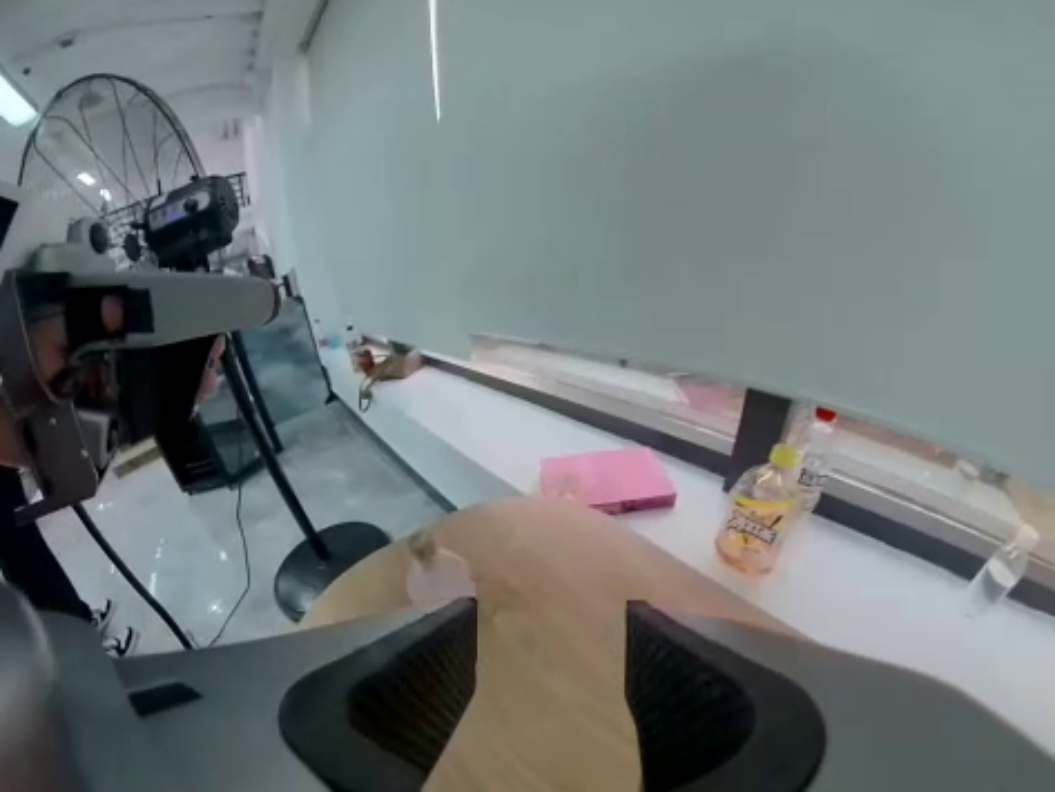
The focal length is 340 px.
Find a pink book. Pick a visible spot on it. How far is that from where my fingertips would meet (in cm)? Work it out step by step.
Where the fingertips would meet: at (531, 592), depth: about 10.7 cm
Pink book: at (607, 480), depth: about 66.2 cm
Forward = object depth - fingertip depth = 66.2 - 10.7 = 55.5 cm
Right of the fingertips: about 11.8 cm
Down from the fingertips: about 4.0 cm
Straight-line distance = sqrt(forward^2 + right^2 + down^2) = sqrt(55.5^2 + 11.8^2 + 4.0^2) = 56.9 cm
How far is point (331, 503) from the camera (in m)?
1.314
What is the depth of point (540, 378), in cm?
106.9
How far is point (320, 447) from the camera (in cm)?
172.0
